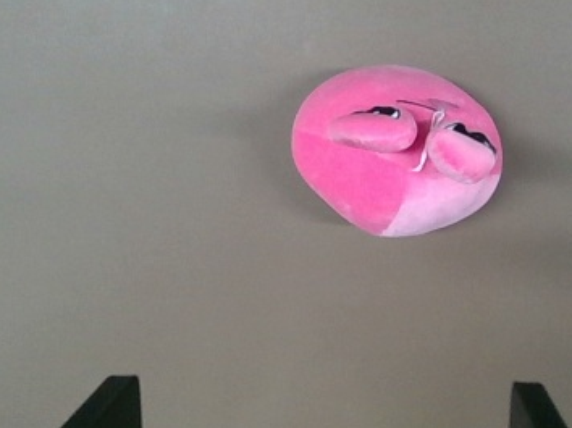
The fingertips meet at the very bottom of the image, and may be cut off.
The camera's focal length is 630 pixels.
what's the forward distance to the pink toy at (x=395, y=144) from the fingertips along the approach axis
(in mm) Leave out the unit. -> 285
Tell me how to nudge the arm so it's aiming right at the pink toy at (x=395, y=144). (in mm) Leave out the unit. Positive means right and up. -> 31, 66
